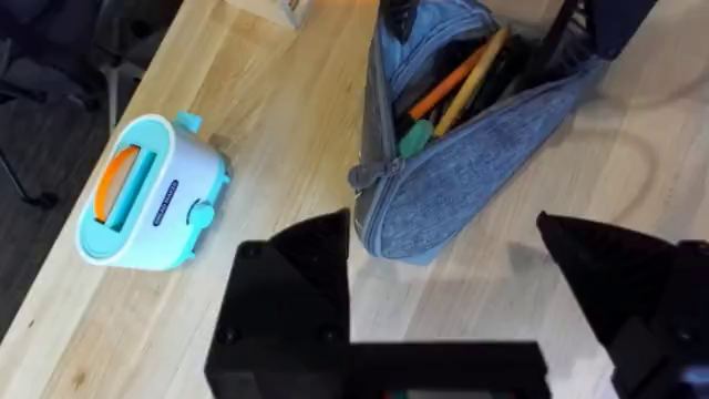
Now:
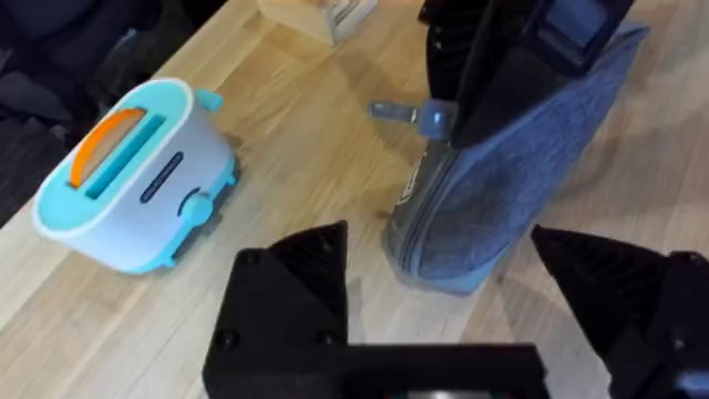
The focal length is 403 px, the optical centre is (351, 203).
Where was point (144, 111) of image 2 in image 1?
[139, 147]
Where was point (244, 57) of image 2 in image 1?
[216, 51]
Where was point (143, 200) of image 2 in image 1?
[155, 224]
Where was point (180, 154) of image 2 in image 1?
[175, 181]
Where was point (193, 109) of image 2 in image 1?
[176, 140]
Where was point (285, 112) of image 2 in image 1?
[261, 107]
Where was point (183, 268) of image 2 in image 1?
[203, 257]
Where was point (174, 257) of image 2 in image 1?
[193, 251]
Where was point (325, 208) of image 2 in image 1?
[306, 197]
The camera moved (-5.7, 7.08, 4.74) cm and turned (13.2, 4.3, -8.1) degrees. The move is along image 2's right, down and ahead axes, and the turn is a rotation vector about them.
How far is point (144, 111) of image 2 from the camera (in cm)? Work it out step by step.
In image 1: (139, 147)
Lens distortion: small
With the camera's turn undone = (139, 147) rotated by (-13.2, -4.3, 8.1) degrees = (106, 207)
Parallax in y = 207 - 111 = 96 px
Pixels from centre = 207 - 203 = 4 px
Depth = (focal length * move down - pixels from centre * move ahead) / parallax = (403 * 7.08 - 4 * 4.74) / 96 = (2853.24 - 18.96) / 96 = 2834.28 / 96 = 29.5 cm
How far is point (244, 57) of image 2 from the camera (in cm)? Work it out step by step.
In image 1: (216, 51)
Lens distortion: small
With the camera's turn undone = (216, 51) rotated by (-13.2, -4.3, 8.1) degrees = (207, 129)
Parallax in y = 129 - 57 = 72 px
Pixels from centre = 129 - 203 = -74 px
Depth = (focal length * move down - pixels from centre * move ahead) / parallax = (403 * 7.08 - (-74) * 4.74) / 72 = (2853.24 - (-350.76)) / 72 = 3204 / 72 = 44.5 cm
